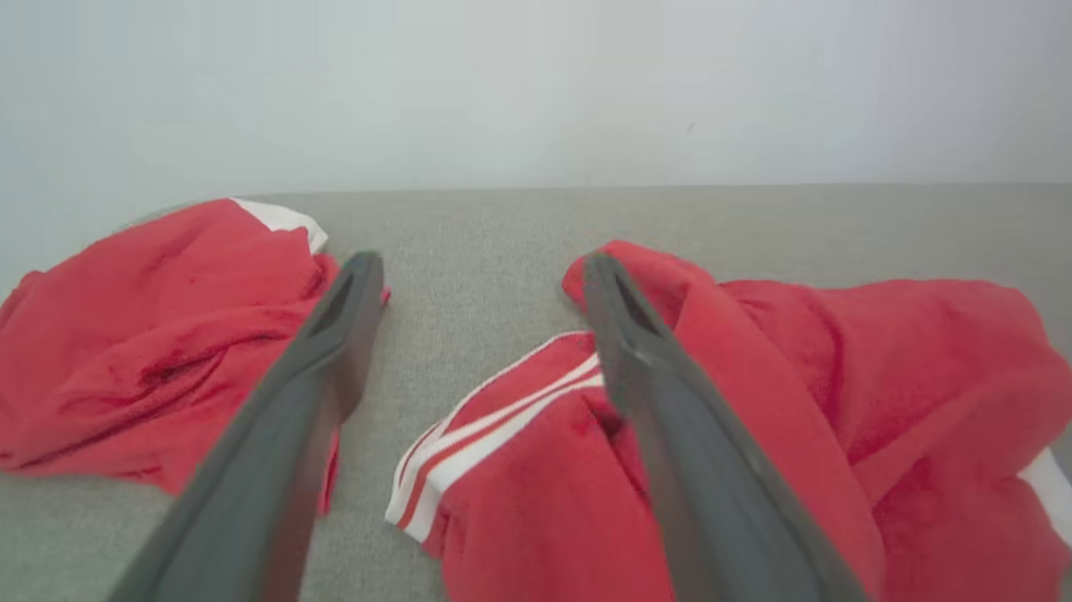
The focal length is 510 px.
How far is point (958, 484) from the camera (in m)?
0.177
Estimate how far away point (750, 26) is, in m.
0.554
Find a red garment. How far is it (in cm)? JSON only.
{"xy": [112, 366], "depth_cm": 21.0}
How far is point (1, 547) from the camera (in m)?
0.193
